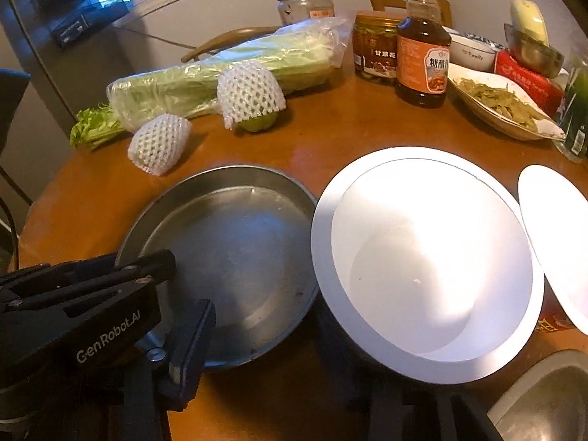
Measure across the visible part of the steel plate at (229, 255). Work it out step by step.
Real span ≈ 10.7 cm
Edge pixels: (176, 306), (309, 192)
Span in pixels = sqrt((309 - 176)^2 + (306 - 192)^2) = 175 px
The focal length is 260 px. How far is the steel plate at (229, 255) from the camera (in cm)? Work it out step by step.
Distance from the camera = focal length * real span / span in pixels = 260 * 10.7 / 175 = 15.9 cm
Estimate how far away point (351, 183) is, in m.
0.105
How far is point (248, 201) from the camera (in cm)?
18.0
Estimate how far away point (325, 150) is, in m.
0.200
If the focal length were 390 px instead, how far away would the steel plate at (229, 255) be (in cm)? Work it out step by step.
Distance from the camera = focal length * real span / span in pixels = 390 * 10.7 / 175 = 23.8 cm
